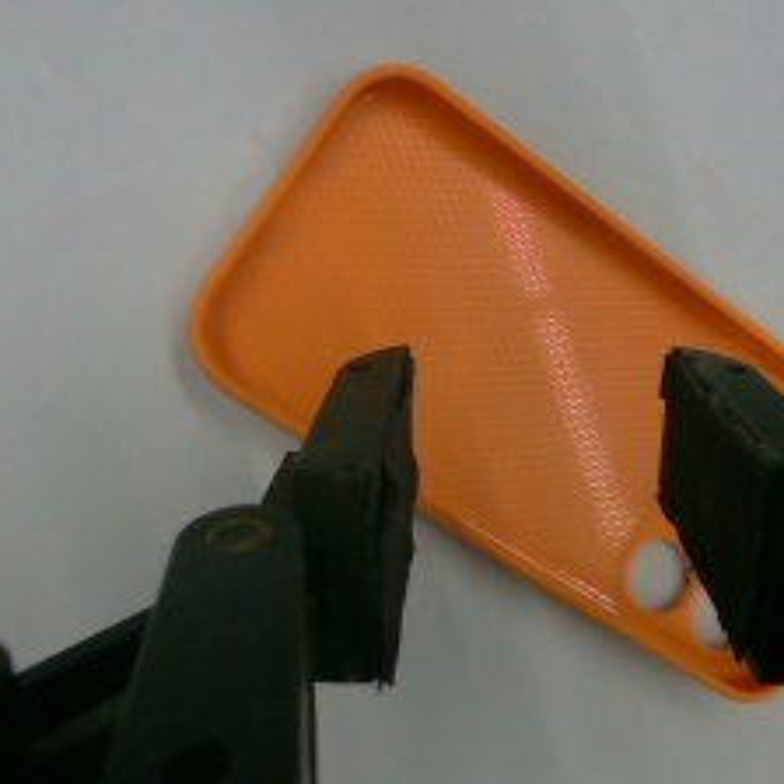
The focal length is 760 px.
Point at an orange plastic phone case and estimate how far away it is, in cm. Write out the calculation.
Position in the image: (421, 243)
Opposite edges: (455, 534), (648, 245)
Apparent size = sqrt((648 - 455)^2 + (534 - 245)^2) = 348 px
Physical size ≈ 7.6 cm
Distance = focal length * physical size / apparent size = 760 * 7.6 / 348 = 16.6 cm
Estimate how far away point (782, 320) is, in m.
0.191
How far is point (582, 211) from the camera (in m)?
0.167
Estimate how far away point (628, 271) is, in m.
0.174
